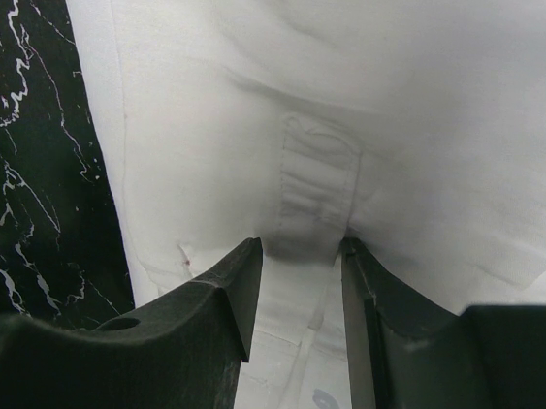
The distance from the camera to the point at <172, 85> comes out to 14.7cm.
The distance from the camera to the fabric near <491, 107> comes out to 10.8cm.
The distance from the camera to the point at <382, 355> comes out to 6.7cm.
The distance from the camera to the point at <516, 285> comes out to 12.7cm.
